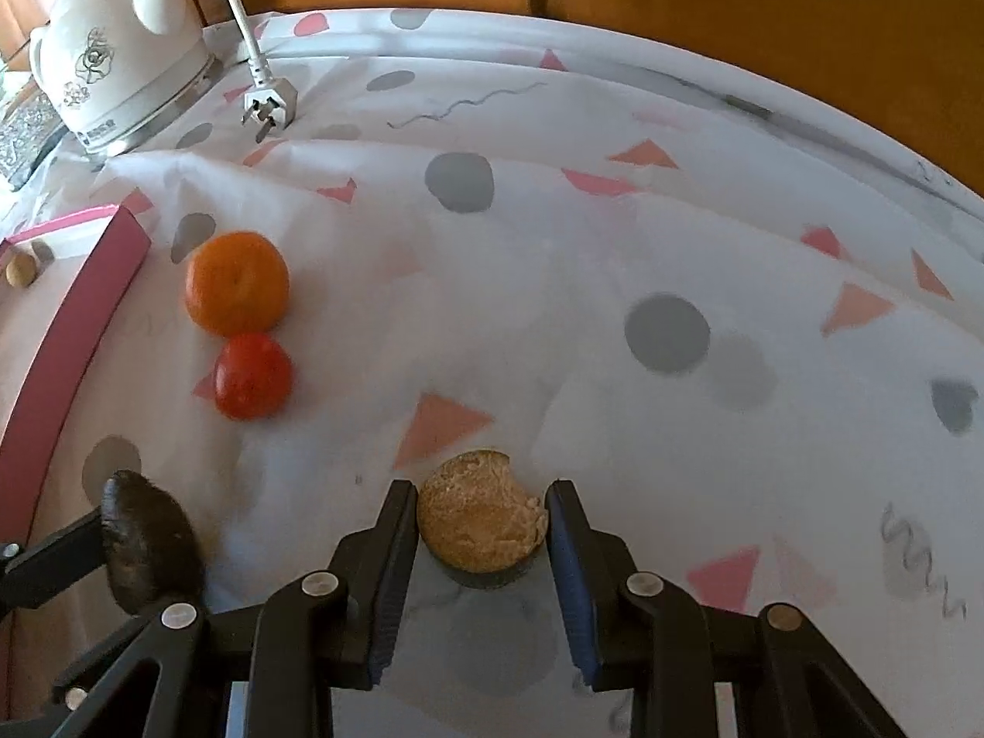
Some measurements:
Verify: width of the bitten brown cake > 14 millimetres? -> yes
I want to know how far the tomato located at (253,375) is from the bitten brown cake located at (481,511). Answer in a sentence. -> A straight line from the tomato to the bitten brown cake would be 83 millimetres long.
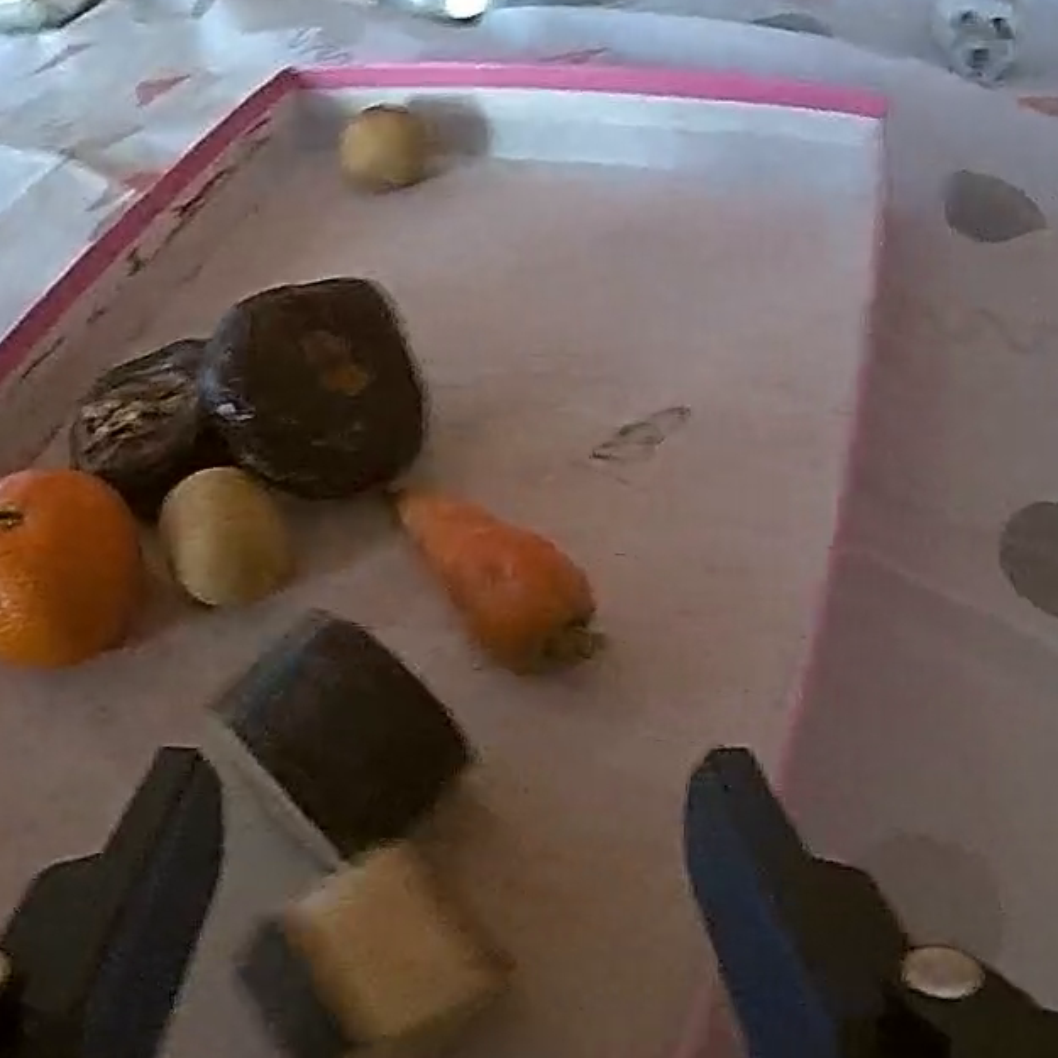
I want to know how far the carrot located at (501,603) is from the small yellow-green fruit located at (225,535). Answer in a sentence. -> A straight line from the carrot to the small yellow-green fruit located at (225,535) would be 54 millimetres long.
